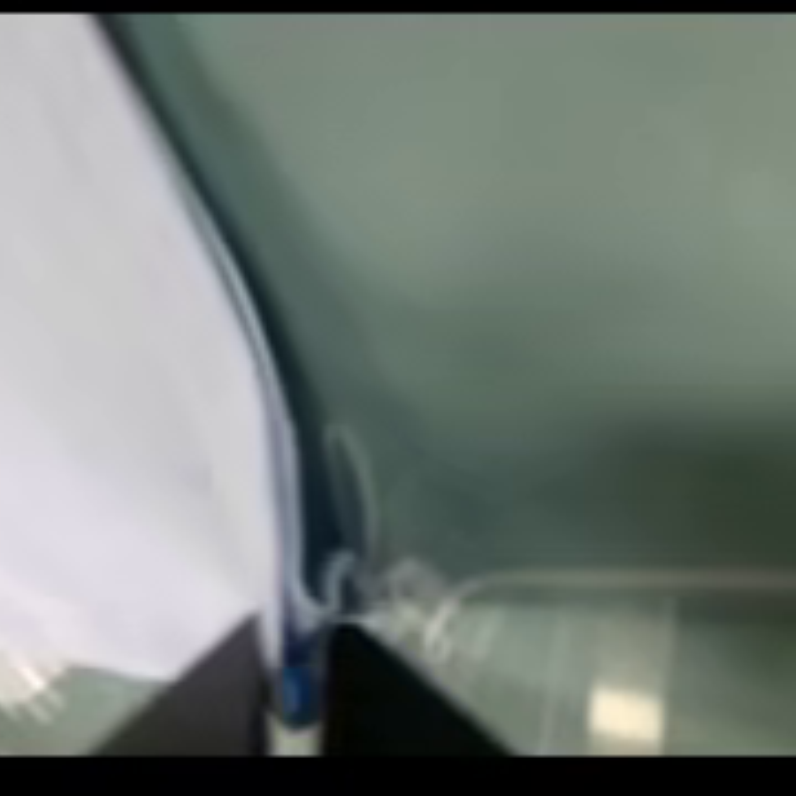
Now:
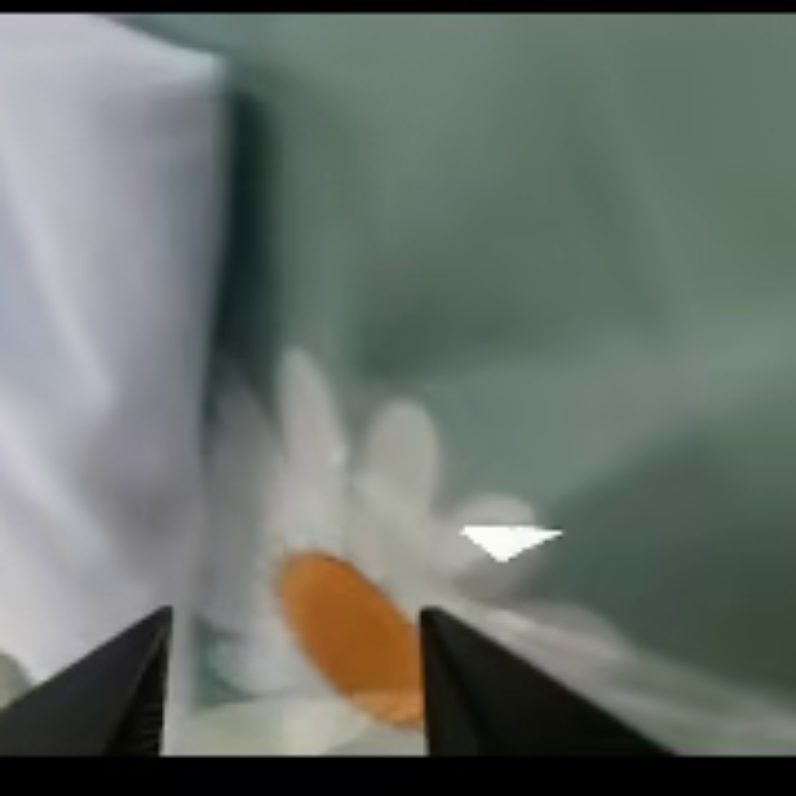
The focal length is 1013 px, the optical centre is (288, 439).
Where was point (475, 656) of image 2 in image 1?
on the gripper
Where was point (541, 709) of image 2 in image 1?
on the gripper
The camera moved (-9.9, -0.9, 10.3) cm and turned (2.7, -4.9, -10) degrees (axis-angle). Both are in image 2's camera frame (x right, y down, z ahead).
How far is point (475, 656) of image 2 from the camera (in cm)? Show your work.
Same point in image 1: it moves with the camera, so can't triangulate
Estimated depth ≈ 16.8 cm
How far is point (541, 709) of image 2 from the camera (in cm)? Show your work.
Same point in image 1: it moves with the camera, so can't triangulate
Estimated depth ≈ 14.6 cm
